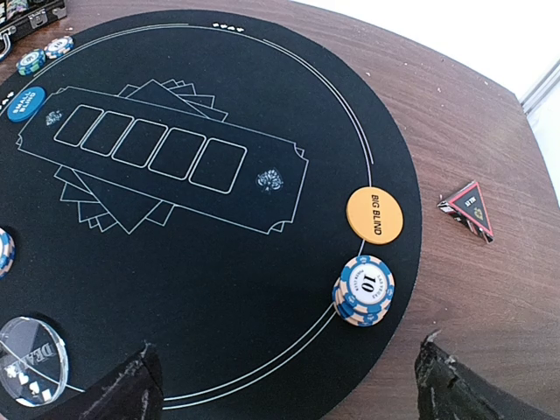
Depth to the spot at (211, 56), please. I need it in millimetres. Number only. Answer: 286
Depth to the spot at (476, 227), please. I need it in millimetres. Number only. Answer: 239
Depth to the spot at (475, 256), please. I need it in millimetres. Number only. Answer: 232
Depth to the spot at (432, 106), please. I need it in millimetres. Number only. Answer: 323
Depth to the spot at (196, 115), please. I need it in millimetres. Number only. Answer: 244
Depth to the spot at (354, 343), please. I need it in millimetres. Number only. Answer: 180
